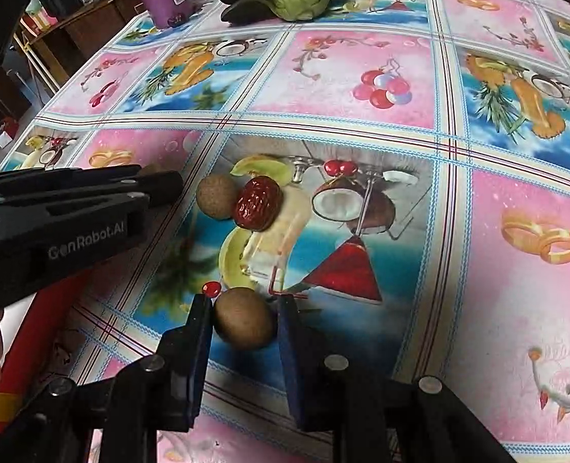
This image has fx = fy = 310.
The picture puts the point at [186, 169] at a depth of 183 mm.
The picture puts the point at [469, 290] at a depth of 115 mm.
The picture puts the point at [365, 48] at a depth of 215 mm.
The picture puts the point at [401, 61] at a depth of 198 mm.
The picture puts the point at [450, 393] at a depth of 65 mm.
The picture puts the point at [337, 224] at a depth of 144 mm.
